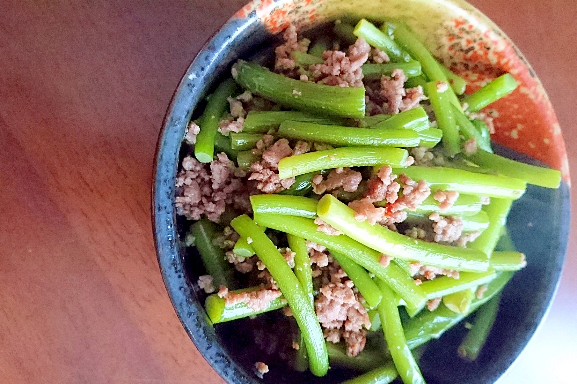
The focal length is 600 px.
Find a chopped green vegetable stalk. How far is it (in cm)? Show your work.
Pixel: (349, 253)
Edges: (256, 213), (423, 293)
Size in the image = sqrt((423 - 256)**2 + (293 - 213)**2) = 185 px
Actual size ~ 5.3 cm
Depth = focal length * actual size / size in the image = 600 * 5.3 / 185 = 17.2 cm
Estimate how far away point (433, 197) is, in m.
0.175
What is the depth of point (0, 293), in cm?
20.0
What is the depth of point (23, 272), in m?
0.200
